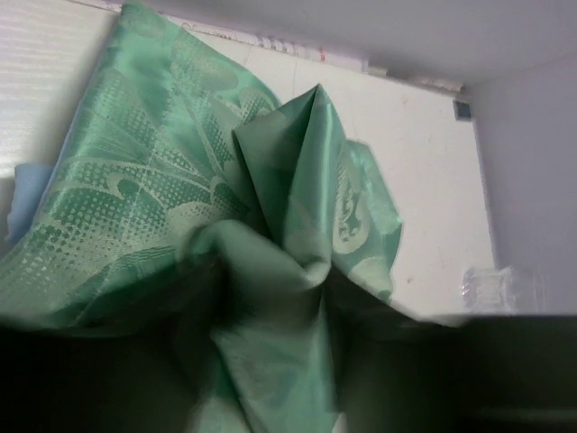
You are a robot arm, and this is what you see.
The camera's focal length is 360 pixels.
fingertips to the cloth at pixel (253, 205), forward component along the gripper's pointing direction only (centimeters)?
3.2 centimeters

Which side of the fingers is the cloth at pixel (253, 205) on, and how far over (centimeters)?
Left: 0.8 centimeters

